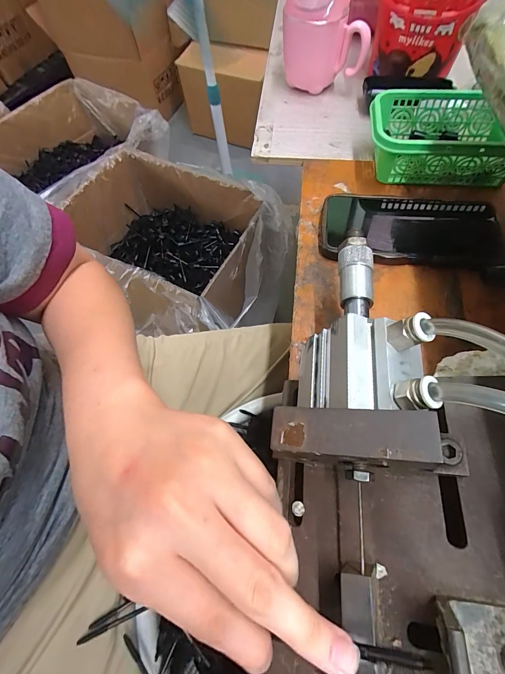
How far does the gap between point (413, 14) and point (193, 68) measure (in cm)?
129.1

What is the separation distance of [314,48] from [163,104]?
5.035 feet

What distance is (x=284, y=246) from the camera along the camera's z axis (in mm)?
630

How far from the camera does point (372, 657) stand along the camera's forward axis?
0.445 feet

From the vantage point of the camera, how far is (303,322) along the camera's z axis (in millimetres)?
272

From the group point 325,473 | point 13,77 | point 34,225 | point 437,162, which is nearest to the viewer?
point 325,473

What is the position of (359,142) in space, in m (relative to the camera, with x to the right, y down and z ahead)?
(0.132, -0.240, 0.364)

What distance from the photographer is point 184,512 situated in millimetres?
124

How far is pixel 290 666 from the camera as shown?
170 mm

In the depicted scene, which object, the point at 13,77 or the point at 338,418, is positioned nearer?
the point at 338,418

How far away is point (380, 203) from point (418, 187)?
4.2cm

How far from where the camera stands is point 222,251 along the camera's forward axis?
0.833 metres

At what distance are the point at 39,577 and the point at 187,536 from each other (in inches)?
10.44

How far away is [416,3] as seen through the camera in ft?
1.027

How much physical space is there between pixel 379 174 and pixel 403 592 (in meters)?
0.353

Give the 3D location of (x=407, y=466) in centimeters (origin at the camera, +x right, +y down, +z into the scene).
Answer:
(8.9, 7.3, 18.1)

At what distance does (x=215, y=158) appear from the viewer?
5.070 ft

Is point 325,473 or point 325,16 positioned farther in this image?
point 325,16

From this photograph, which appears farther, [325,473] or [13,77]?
[13,77]

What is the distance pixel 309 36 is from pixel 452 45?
0.558ft

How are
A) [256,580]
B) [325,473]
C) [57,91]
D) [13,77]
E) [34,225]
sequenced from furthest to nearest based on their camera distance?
[13,77] → [57,91] → [34,225] → [325,473] → [256,580]

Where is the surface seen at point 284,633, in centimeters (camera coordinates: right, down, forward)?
(1.3, 11.2, 12.9)

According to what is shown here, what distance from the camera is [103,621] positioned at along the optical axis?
326 millimetres
